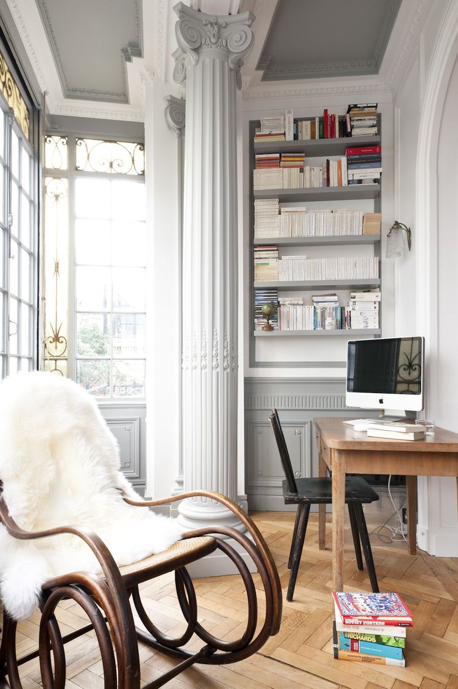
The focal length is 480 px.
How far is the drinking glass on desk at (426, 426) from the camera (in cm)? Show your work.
Edge pixels: (416, 423), (434, 423)
Actual size ≈ 8.9 cm
Apparent size = 434 - 416 = 18 px
Distance from the camera = focal length * actual size / apparent size = 480 * 8.9 / 18 = 237.3 cm
